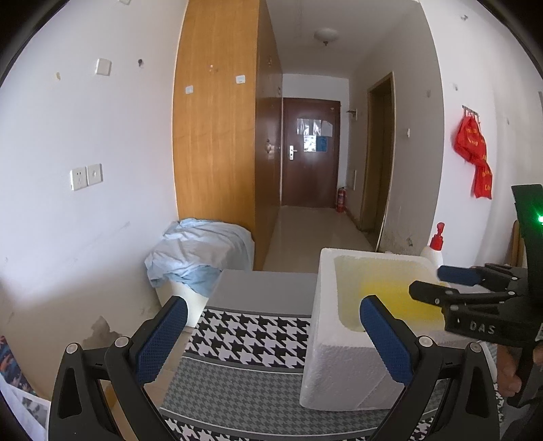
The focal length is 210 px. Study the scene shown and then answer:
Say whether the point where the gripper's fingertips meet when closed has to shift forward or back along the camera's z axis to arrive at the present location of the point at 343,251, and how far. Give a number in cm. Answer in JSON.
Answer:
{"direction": "forward", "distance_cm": 15.6}

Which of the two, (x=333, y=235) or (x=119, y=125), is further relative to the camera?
(x=333, y=235)

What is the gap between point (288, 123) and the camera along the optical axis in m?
3.319

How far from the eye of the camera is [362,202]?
2690mm

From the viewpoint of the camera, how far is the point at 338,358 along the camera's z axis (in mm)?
144

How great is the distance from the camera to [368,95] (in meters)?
2.084

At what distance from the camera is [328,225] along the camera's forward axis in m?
2.964

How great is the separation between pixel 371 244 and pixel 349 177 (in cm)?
146.0

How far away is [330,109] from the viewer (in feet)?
10.277

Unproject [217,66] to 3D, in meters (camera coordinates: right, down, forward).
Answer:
(-0.368, -1.111, 1.001)

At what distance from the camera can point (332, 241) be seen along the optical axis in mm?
2479

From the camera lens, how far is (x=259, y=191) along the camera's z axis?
151.8cm

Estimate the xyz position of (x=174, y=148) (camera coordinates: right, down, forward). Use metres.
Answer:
(-0.683, -0.613, 1.247)

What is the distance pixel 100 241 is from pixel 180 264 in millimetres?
444

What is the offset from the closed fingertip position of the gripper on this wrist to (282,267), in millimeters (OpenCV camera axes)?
(91, 256, 1819)

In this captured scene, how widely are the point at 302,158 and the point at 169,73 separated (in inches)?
113.10

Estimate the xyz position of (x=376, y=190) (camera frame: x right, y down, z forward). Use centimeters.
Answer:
(139.5, -62.4, 254.2)

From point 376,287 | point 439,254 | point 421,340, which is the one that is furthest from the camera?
point 439,254

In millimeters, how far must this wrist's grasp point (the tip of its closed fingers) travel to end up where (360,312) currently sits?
56

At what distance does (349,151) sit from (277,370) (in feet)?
12.113

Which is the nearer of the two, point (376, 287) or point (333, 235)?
point (376, 287)

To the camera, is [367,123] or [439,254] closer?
[439,254]

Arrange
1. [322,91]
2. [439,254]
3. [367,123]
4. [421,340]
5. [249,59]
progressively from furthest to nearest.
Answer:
[322,91] → [367,123] → [249,59] → [439,254] → [421,340]

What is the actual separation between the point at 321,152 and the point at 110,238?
3500 millimetres

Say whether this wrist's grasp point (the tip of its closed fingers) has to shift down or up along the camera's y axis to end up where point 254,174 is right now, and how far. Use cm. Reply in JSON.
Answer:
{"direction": "up", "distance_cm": 43.0}

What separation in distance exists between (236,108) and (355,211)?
247.3cm

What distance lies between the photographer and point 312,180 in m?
3.682
